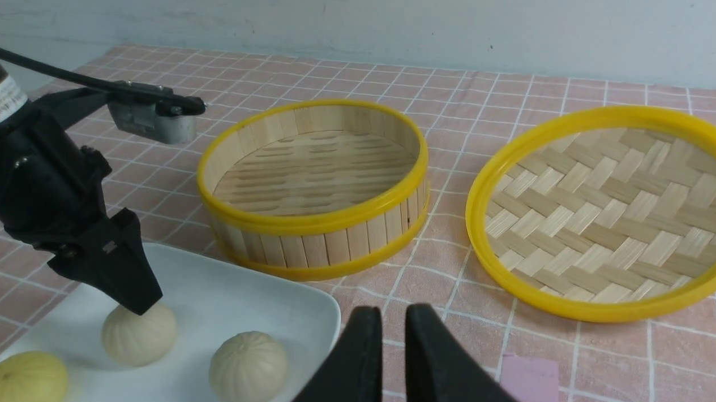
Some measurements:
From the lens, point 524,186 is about 491 mm away.
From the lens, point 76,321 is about 429 mm away.
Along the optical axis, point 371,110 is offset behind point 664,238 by 160 mm.
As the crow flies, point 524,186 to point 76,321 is 413 mm.
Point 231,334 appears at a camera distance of 402 mm.
